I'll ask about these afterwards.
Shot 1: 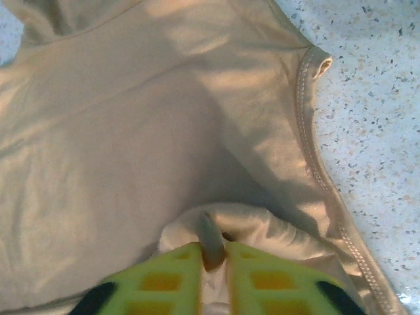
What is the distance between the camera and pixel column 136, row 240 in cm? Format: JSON {"estimate_cm": 21.8}
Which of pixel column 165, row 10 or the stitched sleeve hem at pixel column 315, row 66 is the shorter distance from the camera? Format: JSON {"estimate": "stitched sleeve hem at pixel column 315, row 66"}
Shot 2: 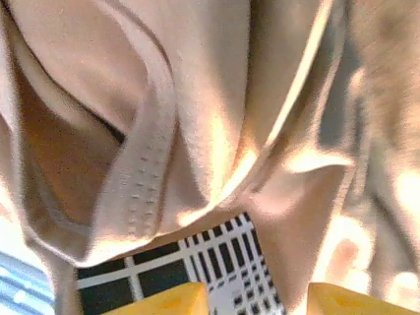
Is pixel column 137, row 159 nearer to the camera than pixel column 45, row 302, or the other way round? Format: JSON {"estimate": "pixel column 137, row 159"}
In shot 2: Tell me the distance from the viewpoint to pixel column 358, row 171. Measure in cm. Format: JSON {"estimate_cm": 11.4}
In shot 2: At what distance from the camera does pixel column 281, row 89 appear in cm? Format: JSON {"estimate_cm": 9.8}
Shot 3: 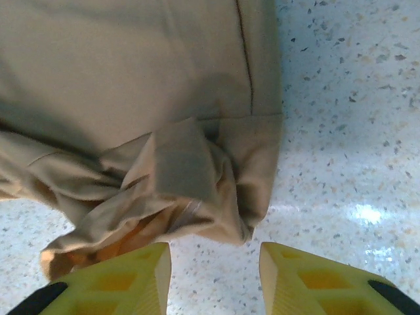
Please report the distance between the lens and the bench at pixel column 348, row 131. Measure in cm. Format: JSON {"estimate_cm": 11.5}
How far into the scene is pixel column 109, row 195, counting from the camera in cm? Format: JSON {"estimate_cm": 14.0}
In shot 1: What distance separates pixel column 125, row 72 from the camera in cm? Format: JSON {"estimate_cm": 21.2}
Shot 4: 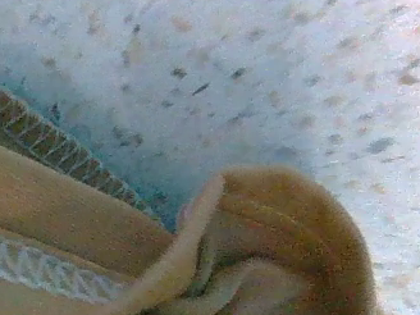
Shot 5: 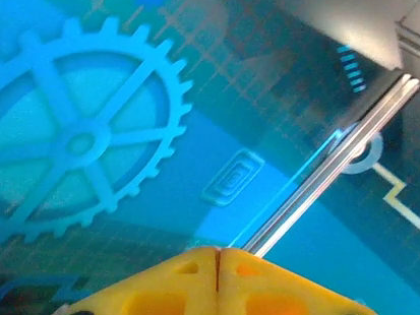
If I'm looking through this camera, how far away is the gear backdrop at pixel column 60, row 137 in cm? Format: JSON {"estimate_cm": 39.9}
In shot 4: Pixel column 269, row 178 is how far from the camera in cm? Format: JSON {"estimate_cm": 8.7}
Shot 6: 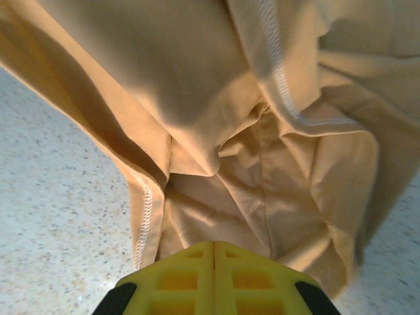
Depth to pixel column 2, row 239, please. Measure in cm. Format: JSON {"estimate_cm": 24.0}
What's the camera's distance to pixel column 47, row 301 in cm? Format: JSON {"estimate_cm": 21.1}
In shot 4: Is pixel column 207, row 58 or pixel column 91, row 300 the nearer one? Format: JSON {"estimate": "pixel column 91, row 300"}
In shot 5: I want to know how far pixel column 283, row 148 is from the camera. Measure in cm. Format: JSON {"estimate_cm": 73.3}
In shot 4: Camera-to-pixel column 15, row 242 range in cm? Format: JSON {"estimate_cm": 6.5}
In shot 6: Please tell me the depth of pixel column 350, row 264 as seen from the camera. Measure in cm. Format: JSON {"estimate_cm": 15.8}
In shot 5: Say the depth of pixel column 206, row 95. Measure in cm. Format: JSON {"estimate_cm": 49.9}
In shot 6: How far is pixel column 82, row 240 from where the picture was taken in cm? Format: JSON {"estimate_cm": 22.0}
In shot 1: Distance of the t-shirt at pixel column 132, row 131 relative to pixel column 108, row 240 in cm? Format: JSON {"estimate_cm": 9.8}
